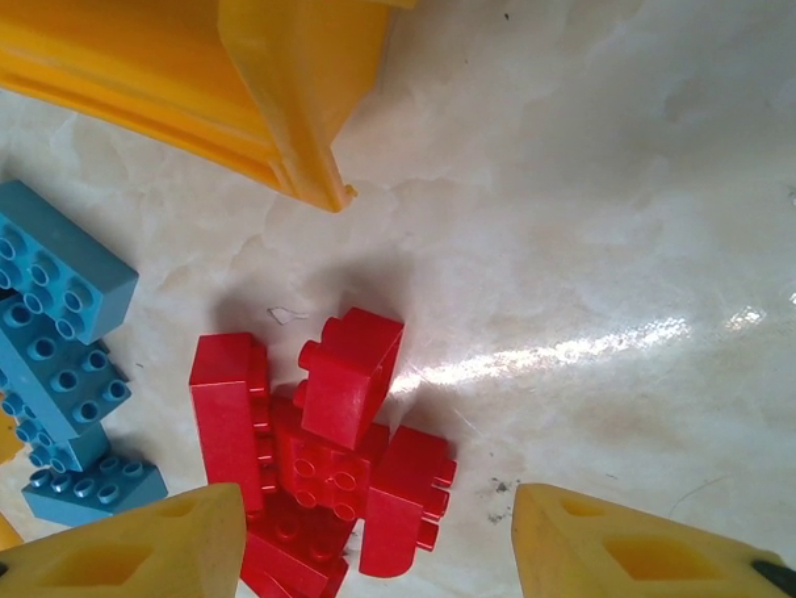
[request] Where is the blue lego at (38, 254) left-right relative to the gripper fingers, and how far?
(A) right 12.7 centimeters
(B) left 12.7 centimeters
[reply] (B)
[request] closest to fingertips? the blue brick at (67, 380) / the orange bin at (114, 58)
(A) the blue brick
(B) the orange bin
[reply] (B)
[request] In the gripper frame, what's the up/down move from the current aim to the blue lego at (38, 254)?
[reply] Up 0.9 centimeters.
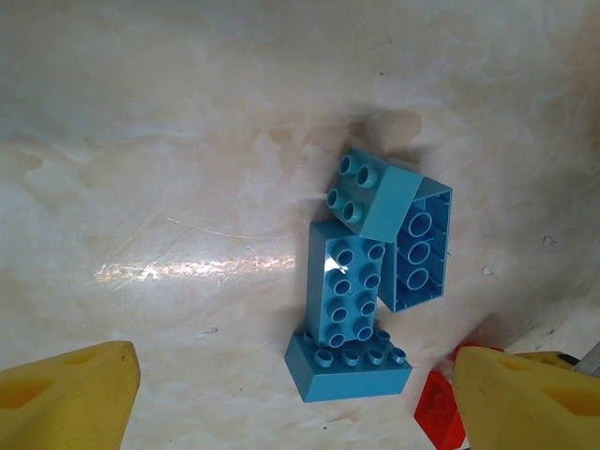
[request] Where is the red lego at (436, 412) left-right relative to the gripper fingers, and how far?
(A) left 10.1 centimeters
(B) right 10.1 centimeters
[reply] (B)
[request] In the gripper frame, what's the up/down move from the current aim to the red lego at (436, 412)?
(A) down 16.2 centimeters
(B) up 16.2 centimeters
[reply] (A)
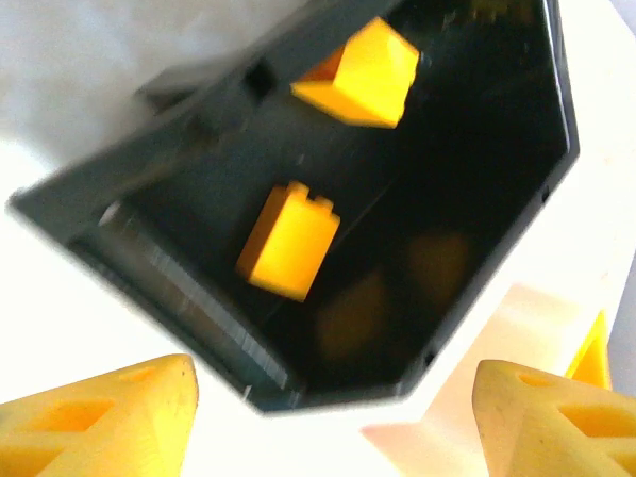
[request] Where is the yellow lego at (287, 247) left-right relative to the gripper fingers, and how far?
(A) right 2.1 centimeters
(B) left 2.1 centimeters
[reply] (B)
